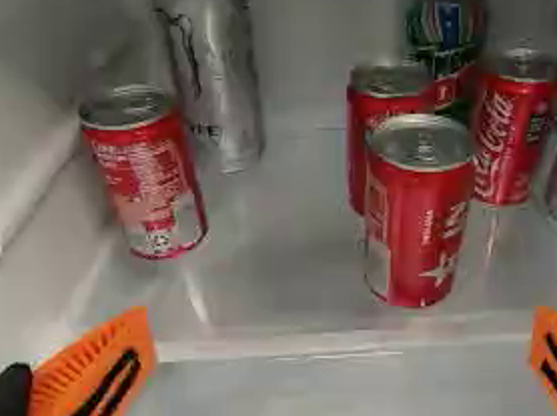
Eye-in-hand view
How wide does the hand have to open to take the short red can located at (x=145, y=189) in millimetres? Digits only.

50

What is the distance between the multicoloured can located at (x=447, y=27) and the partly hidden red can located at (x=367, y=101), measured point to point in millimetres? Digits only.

132

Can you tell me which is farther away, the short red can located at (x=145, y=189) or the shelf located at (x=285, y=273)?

shelf

